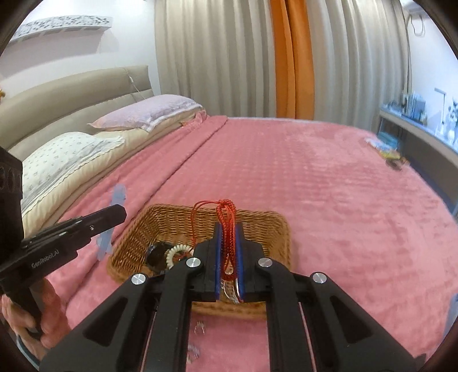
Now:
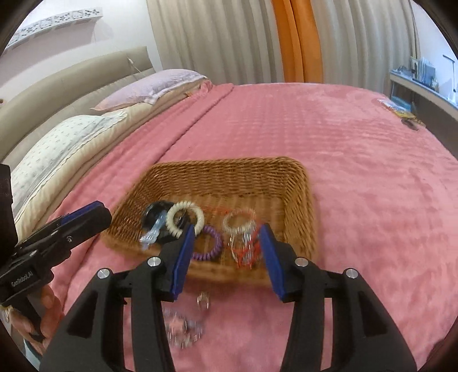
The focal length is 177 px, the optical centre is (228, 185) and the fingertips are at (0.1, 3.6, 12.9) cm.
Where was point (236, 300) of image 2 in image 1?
[227, 328]
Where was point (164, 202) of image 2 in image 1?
[164, 242]
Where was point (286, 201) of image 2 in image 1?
[270, 248]
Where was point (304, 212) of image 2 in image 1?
[285, 258]
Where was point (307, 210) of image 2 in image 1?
[287, 256]
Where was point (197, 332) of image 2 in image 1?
[195, 353]
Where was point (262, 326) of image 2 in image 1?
[248, 348]
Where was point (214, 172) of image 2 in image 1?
[208, 219]
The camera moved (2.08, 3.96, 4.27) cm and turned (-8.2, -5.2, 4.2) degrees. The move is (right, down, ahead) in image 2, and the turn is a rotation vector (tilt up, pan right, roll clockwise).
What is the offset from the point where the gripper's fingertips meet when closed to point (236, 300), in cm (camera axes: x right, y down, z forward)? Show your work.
In image 1: (227, 328)
Lens distortion: too large to triangulate
Estimated depth ≈ 17.4 cm
Right of the camera ≈ 0.9 cm
Down from the camera ≈ 13.3 cm
Offset = (right, down, depth) − fingertips = (0.9, 13.3, 17.4) − (0.1, 3.6, 12.9) = (0.8, 9.7, 4.5) cm
Between the fingers? no
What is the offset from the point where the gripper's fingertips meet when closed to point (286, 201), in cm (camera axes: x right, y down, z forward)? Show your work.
In image 1: (270, 248)
Lens distortion: too large to triangulate
Estimated depth ≈ 26.0 cm
Right of the camera ≈ 8.9 cm
Down from the camera ≈ 2.4 cm
Offset = (right, down, depth) − fingertips = (8.9, 2.4, 26.0) − (0.1, 3.6, 12.9) = (8.8, -1.2, 13.1) cm
Between the fingers? no
